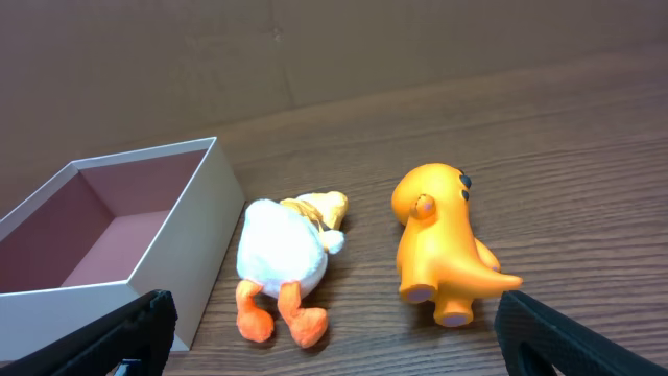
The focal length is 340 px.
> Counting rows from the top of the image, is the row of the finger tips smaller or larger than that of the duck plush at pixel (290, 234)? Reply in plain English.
The row number is larger for the finger tips.
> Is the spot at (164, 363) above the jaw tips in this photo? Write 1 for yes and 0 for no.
0.
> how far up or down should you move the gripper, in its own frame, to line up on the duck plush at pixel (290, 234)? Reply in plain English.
Move the gripper 7.2cm down.
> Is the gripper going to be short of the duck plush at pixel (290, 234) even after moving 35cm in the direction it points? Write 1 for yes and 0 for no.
0
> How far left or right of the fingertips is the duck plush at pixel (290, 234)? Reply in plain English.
Just about 3.2cm left.
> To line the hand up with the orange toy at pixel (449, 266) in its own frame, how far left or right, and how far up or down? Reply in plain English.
You'd move 7.6cm right and 6.6cm down.
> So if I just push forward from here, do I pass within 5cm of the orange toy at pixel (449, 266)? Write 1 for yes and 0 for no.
0
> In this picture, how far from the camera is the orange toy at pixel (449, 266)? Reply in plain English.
About 21.7cm.
